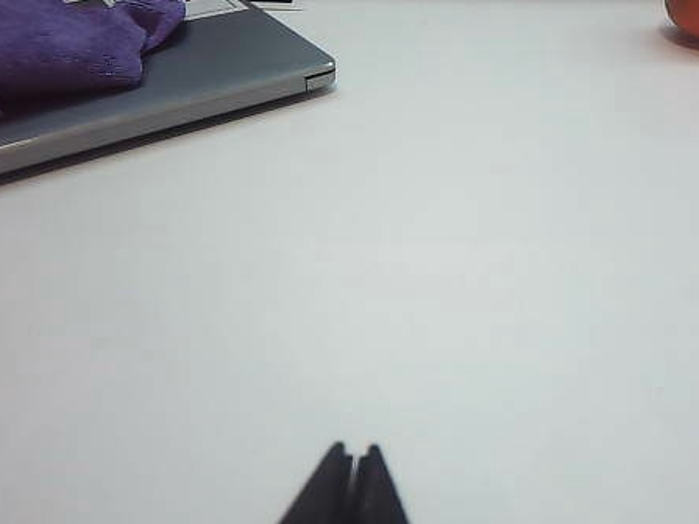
Relative to where the hand is now, is the silver-grey laptop near (230, 60) left or right?
[A] left
[B] right
Answer: A
What's the distance from my viewpoint to the silver-grey laptop near (230, 60)?
[A] 303 millimeters
[B] 476 millimeters
[C] 747 millimeters
Answer: B
